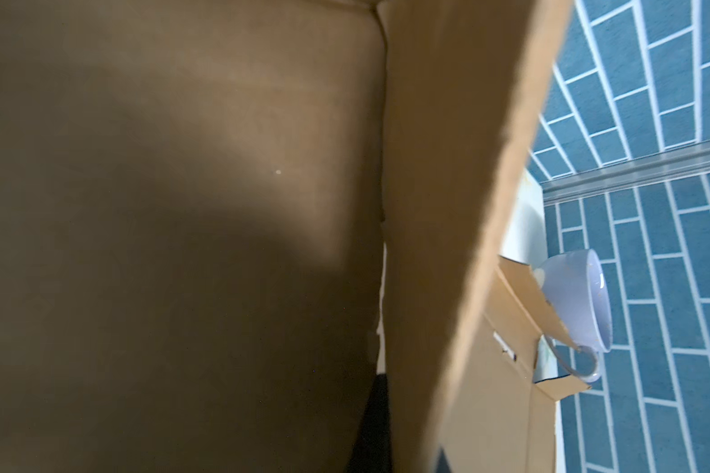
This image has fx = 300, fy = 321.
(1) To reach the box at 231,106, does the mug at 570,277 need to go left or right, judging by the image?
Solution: left
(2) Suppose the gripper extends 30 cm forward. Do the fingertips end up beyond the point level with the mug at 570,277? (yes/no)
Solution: yes
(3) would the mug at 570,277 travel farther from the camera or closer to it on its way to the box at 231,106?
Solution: closer
